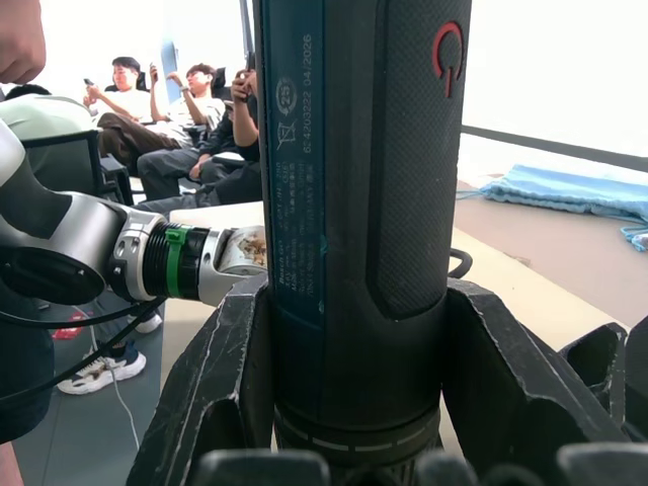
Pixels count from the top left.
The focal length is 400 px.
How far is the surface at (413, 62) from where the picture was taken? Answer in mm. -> 58mm.
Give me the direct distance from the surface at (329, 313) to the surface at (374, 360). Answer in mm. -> 12mm.
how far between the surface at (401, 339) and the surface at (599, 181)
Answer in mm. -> 798mm.
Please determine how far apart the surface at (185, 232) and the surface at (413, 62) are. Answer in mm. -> 253mm.
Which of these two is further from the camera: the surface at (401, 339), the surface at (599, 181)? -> The surface at (599, 181).
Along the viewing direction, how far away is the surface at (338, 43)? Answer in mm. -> 56mm.
